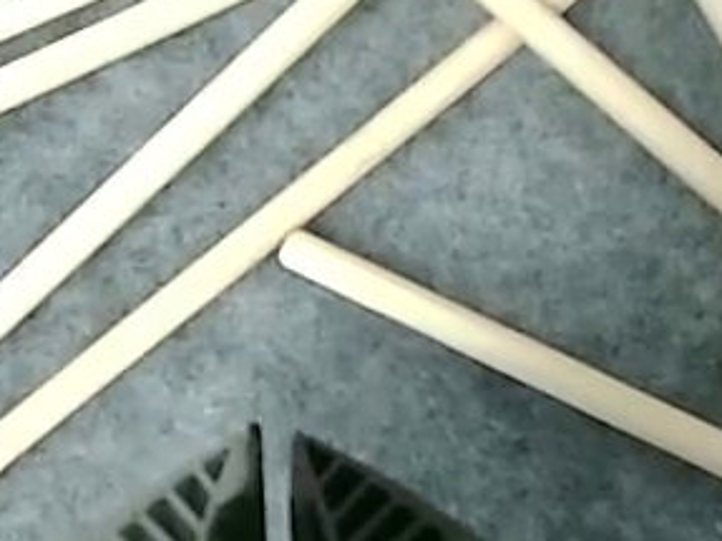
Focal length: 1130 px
1. In three-dimensional space, how far apart are the spot at 353,39 and the spot at 184,39 (inches)? Tell me briefly.
Approximately 1.0 in.
2. Find the depth of the spot at 54,303. I need it in inches. Tell me briefly.
It's about 6.4 in away.
3. How far away does the spot at 527,491 sit from the point where this was shot (inches)? Tell me briefly.
Depth: 6.1 in.
4. Where along the depth axis is the spot at 428,210, counting from the camera (inches)? Tell me briefly.
Close to 6.3 in.
5. What distance is the spot at 446,33 from the camera at (inches)? Tell me briefly.
Looks like 6.5 in.
6. How far from the spot at 54,303 is the spot at 313,262 (inches)? Tell me briefly.
Roughly 1.5 in.
7. Please give distance of the spot at 527,491 from the spot at 446,33. I need it in inches. Tell me briefly.
It's about 2.6 in.
